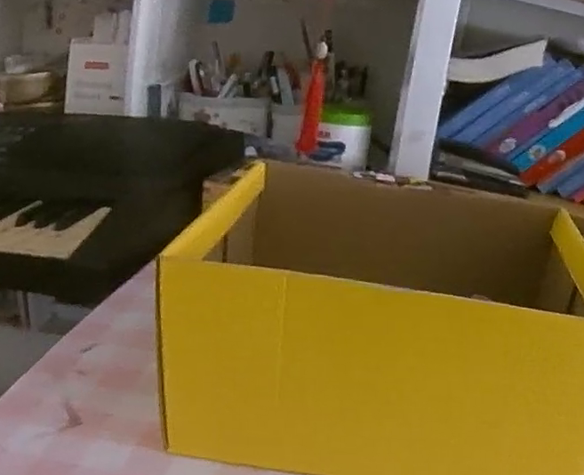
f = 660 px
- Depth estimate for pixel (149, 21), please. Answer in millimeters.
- 922 mm
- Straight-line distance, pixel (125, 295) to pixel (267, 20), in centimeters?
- 67.7 cm
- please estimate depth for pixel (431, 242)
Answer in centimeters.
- 50.3 cm
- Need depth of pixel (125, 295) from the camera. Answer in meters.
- 0.546 m
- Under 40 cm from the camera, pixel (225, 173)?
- No
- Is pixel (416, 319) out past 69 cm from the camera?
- No
